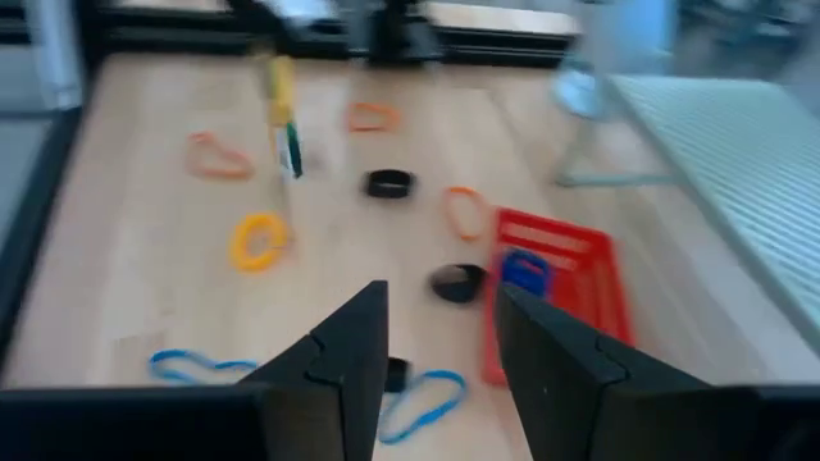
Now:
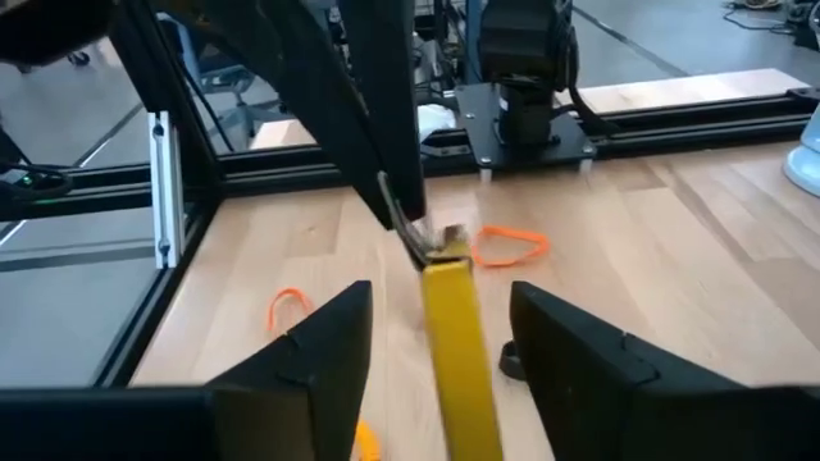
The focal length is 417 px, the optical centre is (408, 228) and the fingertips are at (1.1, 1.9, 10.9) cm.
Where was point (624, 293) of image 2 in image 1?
[445, 154]
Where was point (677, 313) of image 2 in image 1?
[474, 168]
